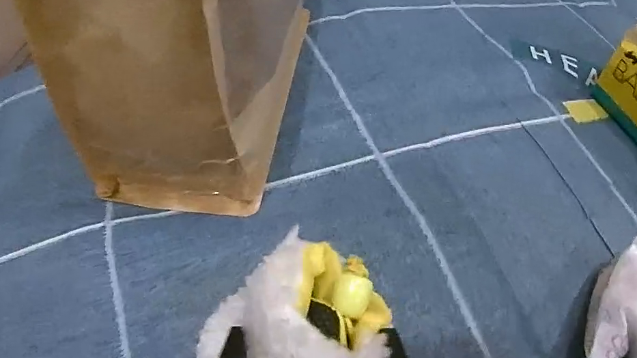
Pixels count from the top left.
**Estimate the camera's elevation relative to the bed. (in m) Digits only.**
0.142

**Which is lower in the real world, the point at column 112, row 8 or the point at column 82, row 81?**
point at column 82, row 81

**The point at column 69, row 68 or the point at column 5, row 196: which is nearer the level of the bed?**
point at column 5, row 196

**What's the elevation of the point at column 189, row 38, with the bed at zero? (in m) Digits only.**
0.083

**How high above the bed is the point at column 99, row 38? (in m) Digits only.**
0.083

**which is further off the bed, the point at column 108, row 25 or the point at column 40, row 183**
point at column 108, row 25

